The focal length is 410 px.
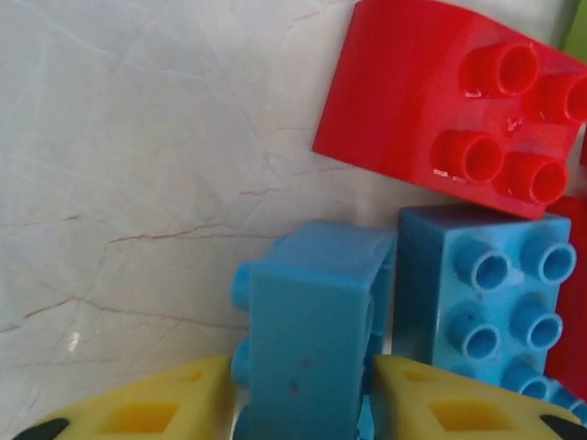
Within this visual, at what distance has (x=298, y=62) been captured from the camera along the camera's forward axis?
0.083 meters

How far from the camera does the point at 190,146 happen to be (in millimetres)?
82

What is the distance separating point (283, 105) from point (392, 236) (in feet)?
0.117

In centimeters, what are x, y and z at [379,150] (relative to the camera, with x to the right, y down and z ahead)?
(1.6, -1.3, 7.8)

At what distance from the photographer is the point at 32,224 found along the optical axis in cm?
7.9

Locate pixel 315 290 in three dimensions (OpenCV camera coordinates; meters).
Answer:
(0.004, 0.011, 0.065)

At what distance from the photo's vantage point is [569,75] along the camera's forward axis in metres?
0.074

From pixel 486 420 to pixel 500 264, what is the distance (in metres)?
0.030

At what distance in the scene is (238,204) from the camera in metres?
0.088

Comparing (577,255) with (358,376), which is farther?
(577,255)

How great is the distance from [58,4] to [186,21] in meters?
0.022

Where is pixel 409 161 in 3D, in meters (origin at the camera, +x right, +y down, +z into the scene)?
(0.022, -0.011, 0.075)

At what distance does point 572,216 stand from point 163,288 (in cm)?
9.4

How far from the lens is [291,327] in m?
0.068

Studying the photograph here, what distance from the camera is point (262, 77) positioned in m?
0.082

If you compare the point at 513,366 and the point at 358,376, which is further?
the point at 513,366

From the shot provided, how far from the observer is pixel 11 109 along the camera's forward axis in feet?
0.241

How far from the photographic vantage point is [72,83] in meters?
0.075

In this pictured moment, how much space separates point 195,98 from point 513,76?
5.9cm
